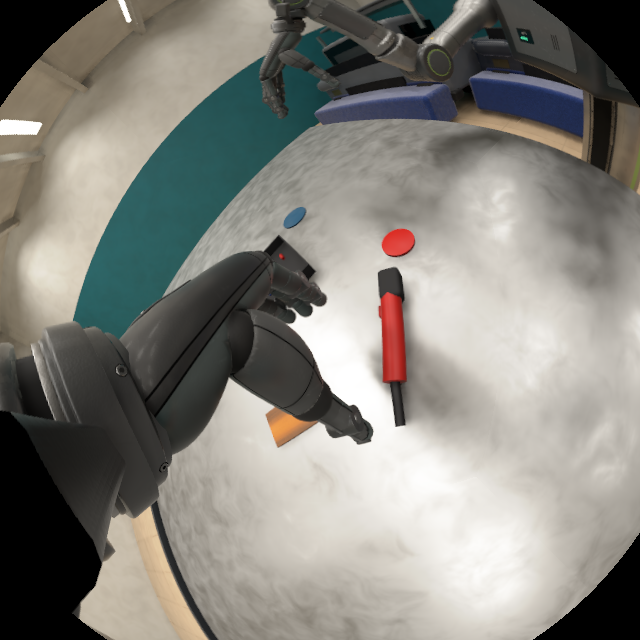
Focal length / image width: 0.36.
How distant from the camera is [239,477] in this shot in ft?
1.07

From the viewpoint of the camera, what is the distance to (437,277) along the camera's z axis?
274 millimetres

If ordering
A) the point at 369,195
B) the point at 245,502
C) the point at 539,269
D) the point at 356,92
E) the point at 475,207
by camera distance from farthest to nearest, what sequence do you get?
1. the point at 356,92
2. the point at 369,195
3. the point at 245,502
4. the point at 475,207
5. the point at 539,269

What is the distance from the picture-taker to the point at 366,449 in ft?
0.79

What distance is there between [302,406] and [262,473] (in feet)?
0.97

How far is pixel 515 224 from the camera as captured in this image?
224mm

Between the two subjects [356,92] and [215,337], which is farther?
[356,92]

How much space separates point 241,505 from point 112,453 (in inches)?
16.44

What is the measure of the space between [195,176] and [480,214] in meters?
4.42

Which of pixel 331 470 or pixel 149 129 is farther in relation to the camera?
pixel 149 129

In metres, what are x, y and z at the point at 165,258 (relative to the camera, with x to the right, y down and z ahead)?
(-3.006, -1.197, 3.704)

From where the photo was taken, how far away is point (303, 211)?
0.52m

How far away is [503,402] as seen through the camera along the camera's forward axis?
17.6cm

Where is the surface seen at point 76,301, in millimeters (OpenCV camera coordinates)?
(-5109, -388, 2910)

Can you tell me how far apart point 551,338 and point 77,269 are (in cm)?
565.5

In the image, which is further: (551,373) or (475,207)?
(475,207)

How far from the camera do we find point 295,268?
1.452ft

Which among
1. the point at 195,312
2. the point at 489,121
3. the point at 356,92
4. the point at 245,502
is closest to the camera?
the point at 195,312

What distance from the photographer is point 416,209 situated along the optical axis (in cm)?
33.4

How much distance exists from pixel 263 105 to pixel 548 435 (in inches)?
192.94

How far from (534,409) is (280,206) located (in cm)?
70.9

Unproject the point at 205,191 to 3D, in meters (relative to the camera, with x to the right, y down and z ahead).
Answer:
(-2.062, -2.315, 3.374)

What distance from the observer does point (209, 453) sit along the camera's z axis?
0.39 metres
